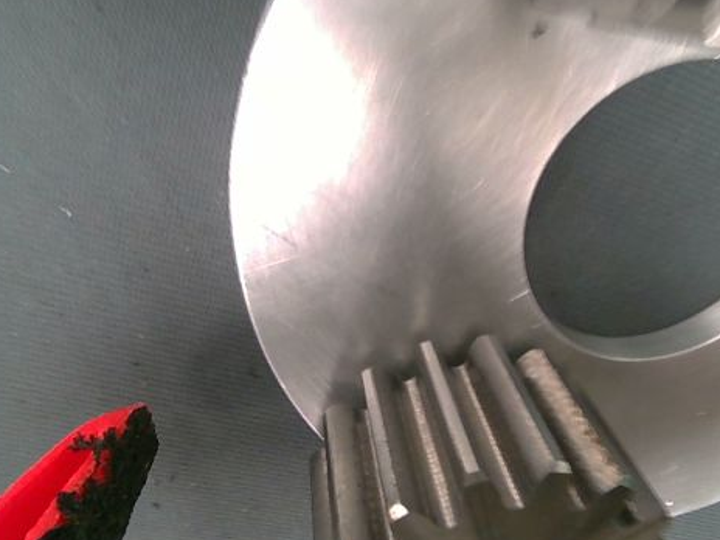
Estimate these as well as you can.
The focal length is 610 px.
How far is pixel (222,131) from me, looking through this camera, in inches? 3.5 in
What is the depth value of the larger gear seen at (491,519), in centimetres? 7.5 cm
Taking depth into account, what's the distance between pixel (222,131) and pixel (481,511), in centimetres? 6.3 cm
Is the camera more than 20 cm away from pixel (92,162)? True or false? false
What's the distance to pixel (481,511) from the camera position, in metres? 0.075 m
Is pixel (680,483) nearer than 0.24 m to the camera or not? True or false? true
